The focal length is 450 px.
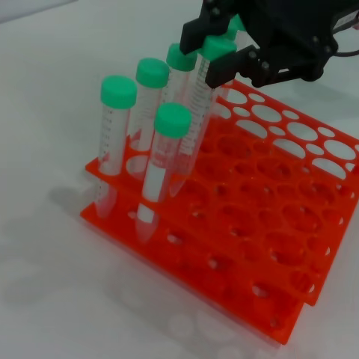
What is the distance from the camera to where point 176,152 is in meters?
0.274

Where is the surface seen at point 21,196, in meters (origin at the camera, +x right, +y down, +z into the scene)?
(-0.116, 0.012, 0.343)

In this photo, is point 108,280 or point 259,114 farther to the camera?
point 259,114

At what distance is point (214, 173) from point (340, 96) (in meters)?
0.333

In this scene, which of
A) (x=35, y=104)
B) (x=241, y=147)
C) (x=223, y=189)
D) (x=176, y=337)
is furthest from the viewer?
(x=35, y=104)

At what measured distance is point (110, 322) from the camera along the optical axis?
11.19 inches

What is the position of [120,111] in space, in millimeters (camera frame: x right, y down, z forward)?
(-35, -41, 273)

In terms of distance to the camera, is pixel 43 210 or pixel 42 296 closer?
pixel 42 296

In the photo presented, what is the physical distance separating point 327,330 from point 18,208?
0.770 feet

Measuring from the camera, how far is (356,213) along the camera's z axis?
1.383ft

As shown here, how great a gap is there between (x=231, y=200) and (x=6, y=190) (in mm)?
166

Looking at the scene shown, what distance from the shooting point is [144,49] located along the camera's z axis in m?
0.561

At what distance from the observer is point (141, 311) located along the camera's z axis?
294 millimetres

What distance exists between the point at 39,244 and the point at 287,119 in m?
0.238

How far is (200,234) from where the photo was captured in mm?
280

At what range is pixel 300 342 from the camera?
305mm

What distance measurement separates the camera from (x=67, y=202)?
0.348 metres

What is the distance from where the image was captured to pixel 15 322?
10.65 inches

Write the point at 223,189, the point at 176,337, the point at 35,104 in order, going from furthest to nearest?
the point at 35,104 → the point at 223,189 → the point at 176,337

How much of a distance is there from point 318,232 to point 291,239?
0.022 meters

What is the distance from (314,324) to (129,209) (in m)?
0.157

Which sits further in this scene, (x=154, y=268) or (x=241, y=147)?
(x=241, y=147)

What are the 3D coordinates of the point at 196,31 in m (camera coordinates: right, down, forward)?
(0.011, -0.092, 0.286)
